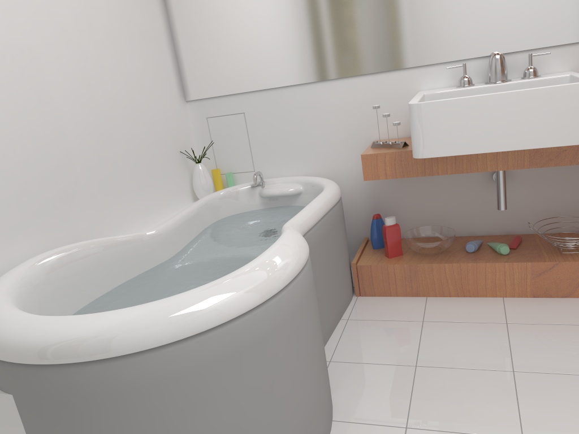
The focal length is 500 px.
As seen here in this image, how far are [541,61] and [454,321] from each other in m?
1.22

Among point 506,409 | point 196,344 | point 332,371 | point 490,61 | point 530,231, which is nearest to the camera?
point 196,344

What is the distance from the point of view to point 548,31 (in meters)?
2.18

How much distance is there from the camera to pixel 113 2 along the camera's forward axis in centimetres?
230

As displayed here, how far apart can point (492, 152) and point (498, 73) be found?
50 centimetres

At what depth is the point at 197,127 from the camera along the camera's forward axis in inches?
113

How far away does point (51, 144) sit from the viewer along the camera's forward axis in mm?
1920

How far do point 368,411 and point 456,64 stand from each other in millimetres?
1601

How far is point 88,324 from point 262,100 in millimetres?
1826

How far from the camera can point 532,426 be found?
58.9 inches

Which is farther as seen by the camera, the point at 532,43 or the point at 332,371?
the point at 532,43

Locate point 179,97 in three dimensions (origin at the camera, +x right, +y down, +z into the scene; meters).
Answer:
(-0.61, -0.66, 2.78)

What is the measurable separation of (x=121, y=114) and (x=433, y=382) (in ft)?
5.74

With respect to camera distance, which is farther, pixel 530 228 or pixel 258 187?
pixel 258 187

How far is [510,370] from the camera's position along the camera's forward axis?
1762 millimetres

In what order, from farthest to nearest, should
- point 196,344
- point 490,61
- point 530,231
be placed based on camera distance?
point 530,231, point 490,61, point 196,344

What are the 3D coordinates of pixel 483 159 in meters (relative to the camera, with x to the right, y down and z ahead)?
(0.81, -0.24, 2.10)

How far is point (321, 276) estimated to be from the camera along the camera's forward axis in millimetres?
2077

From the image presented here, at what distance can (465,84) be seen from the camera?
7.44ft

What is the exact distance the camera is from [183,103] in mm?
2815

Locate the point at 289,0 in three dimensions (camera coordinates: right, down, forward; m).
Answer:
(0.00, -1.07, 2.48)

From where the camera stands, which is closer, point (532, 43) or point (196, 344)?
point (196, 344)

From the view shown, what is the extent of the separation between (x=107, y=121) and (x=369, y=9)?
1.32 m
